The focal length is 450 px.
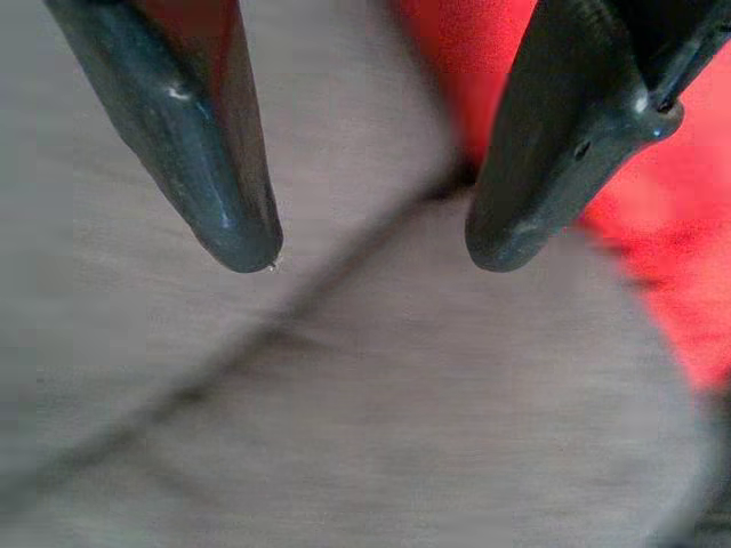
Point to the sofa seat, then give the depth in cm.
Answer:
[342,411], 23.3 cm

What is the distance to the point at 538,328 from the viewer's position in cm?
22.3

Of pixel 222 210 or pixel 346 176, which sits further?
pixel 346 176

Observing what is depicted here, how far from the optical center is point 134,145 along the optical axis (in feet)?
0.20

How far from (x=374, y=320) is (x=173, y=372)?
0.13 meters

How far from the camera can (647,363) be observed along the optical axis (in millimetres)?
253

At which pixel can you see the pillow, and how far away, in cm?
(673, 230), 23.0 cm

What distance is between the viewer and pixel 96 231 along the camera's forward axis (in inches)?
7.91

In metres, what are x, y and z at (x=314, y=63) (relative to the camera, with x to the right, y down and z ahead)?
(-0.025, -0.096, 0.204)

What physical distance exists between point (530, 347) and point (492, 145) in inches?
6.14

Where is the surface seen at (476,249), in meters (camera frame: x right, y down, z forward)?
(0.024, -0.005, 0.099)

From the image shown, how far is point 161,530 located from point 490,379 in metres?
0.21

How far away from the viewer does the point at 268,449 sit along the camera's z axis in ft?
0.80

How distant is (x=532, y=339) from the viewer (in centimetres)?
22.2

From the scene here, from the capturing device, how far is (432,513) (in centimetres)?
23.9

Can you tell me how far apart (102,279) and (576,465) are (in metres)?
0.26

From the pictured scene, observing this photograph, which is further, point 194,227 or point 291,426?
point 291,426

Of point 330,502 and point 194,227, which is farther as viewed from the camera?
point 330,502

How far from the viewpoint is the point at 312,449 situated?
0.24 metres
